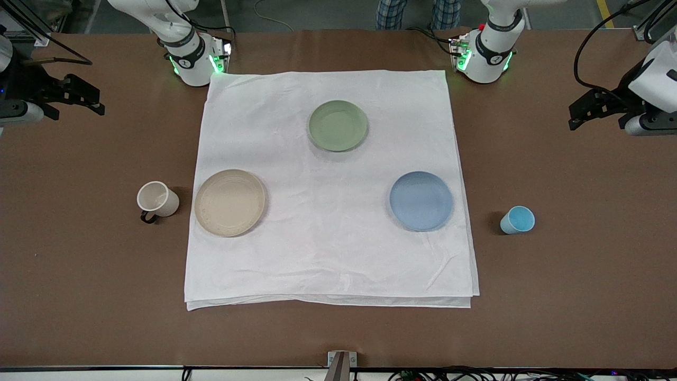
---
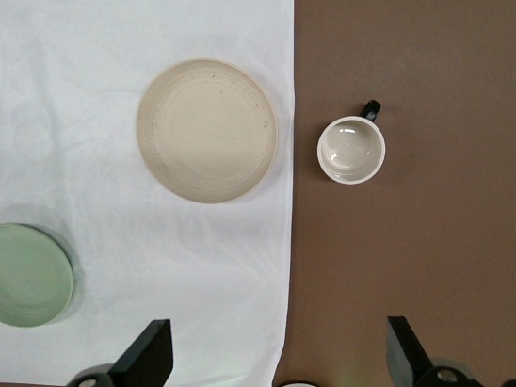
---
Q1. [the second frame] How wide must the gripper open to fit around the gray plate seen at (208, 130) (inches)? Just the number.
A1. 8.9

